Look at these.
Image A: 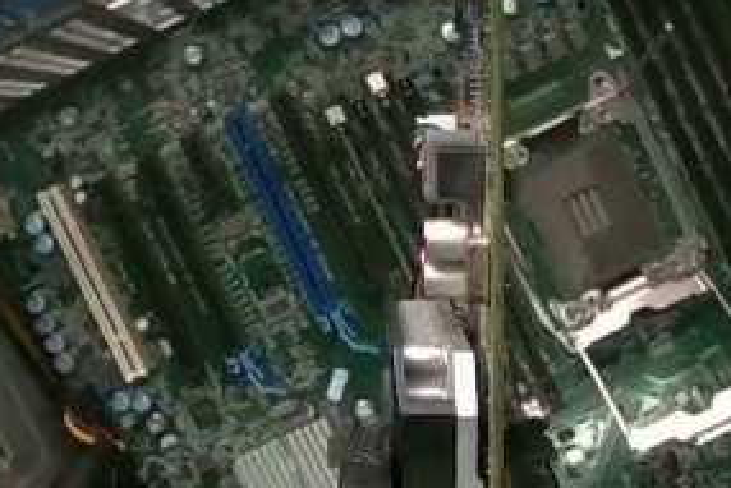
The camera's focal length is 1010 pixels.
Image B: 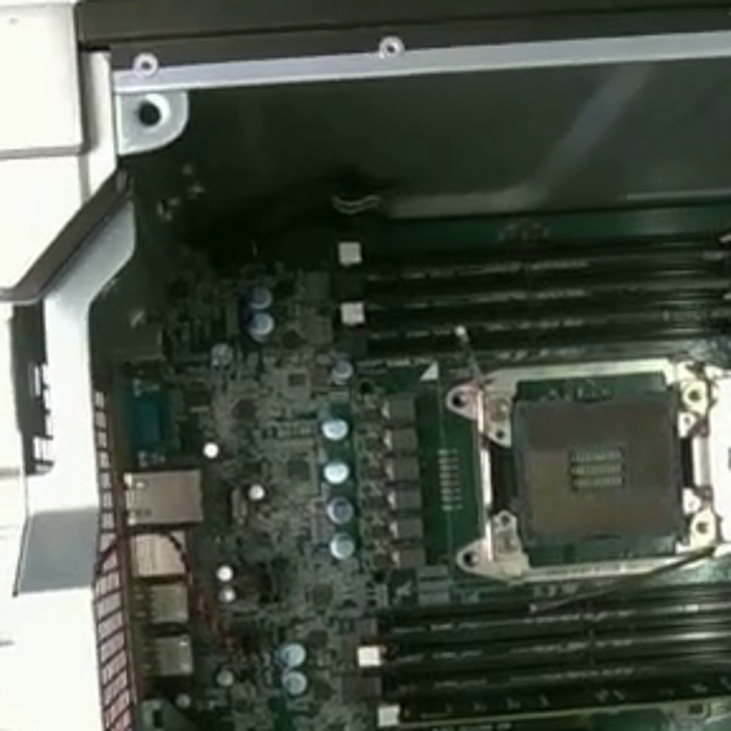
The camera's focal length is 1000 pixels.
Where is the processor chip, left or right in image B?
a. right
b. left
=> a
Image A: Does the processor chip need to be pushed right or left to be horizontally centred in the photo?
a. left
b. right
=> a
